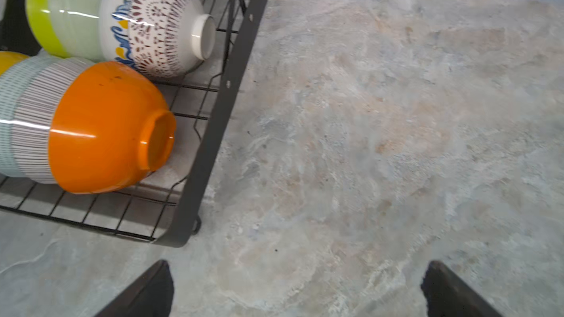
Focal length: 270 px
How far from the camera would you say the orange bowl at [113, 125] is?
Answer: 22.1 cm.
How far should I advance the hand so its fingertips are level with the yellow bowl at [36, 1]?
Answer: 22.9 cm.
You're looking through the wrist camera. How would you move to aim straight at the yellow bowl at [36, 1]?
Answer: Left by 27.1 cm, then up by 7.2 cm.
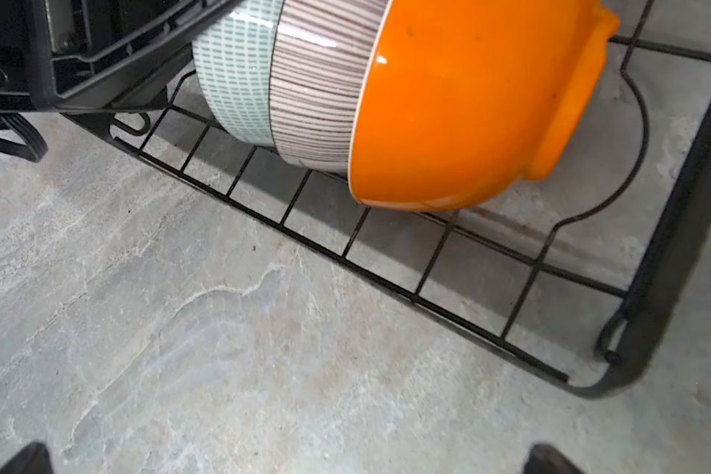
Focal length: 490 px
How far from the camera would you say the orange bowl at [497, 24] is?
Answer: 14.4 cm.
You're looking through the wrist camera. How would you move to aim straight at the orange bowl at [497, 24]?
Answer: Right by 5.9 cm, then up by 6.4 cm.
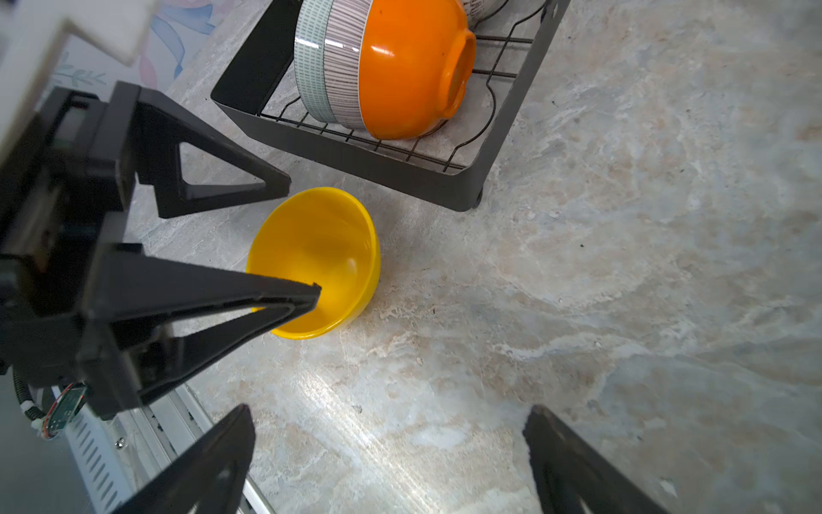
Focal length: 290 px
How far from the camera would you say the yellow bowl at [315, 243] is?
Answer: 27.0 cm.
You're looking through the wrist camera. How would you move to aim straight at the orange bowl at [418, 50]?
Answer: Right by 1.6 cm, then up by 11.8 cm.
